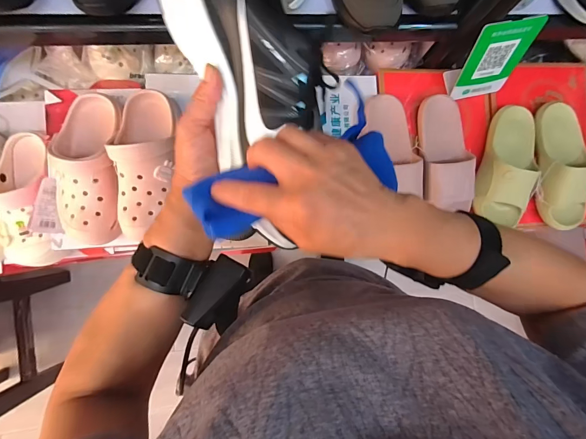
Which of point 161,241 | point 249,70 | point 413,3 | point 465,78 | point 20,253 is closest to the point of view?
point 249,70

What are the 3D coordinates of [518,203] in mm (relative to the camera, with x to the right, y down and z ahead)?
(422, -31, 572)

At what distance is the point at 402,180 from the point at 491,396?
449 mm

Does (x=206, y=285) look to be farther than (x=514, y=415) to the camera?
Yes

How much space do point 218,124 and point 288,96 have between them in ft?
0.235

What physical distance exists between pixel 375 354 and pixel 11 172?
74.0cm

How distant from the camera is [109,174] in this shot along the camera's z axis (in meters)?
0.542

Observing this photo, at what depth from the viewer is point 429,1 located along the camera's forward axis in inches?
17.99

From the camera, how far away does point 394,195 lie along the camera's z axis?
0.244 m

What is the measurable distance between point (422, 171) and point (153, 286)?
1.525 feet

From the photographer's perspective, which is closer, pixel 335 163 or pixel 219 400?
pixel 219 400

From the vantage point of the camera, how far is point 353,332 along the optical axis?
220 mm

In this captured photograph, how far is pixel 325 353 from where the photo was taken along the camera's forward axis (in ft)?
0.677

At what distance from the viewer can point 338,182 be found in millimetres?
231

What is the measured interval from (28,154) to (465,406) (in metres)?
0.810

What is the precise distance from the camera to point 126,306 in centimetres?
30.0

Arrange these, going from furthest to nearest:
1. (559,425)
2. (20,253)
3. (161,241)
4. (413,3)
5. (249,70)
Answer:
(20,253), (413,3), (161,241), (249,70), (559,425)

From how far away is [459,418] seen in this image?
0.177 m

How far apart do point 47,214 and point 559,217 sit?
913mm

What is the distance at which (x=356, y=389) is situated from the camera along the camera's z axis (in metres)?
0.193

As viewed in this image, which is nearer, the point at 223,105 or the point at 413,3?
the point at 223,105

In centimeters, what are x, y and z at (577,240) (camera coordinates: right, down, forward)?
(126.6, 9.3, 133.3)

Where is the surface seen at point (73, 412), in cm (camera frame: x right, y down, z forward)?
(-16.9, 15.1, 27.7)
